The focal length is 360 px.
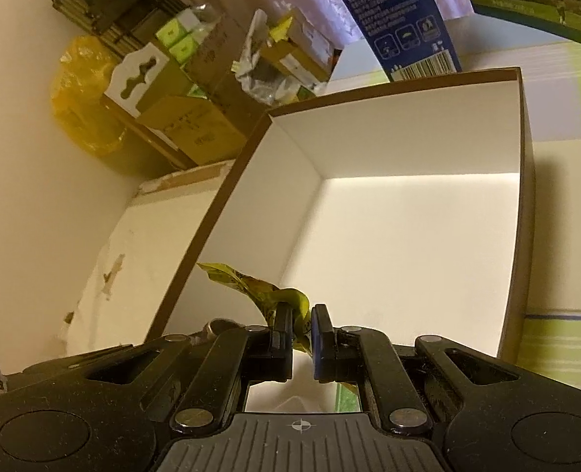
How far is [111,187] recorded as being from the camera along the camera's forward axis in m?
1.48

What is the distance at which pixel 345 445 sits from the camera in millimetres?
52

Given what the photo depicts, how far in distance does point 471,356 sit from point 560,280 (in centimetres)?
21.8

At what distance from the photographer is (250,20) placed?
146.8 cm

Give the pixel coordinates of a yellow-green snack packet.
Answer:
[251, 285]

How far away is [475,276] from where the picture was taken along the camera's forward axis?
267mm

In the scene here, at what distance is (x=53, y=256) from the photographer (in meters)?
1.30

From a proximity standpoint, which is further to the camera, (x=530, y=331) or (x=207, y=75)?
(x=207, y=75)

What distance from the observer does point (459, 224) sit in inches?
11.77

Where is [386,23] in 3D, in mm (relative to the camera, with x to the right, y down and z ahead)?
(103, -228, 336)

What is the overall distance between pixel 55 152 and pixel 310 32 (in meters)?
1.12

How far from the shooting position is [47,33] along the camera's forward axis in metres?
1.14

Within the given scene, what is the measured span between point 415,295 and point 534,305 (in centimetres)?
10.2

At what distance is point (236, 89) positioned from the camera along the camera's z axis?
109.5 centimetres

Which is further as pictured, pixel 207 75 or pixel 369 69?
pixel 207 75

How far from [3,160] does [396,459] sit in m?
1.61

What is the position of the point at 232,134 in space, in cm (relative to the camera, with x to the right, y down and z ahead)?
(-18.2, -31.5, 110.2)

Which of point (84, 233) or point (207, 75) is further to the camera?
point (84, 233)
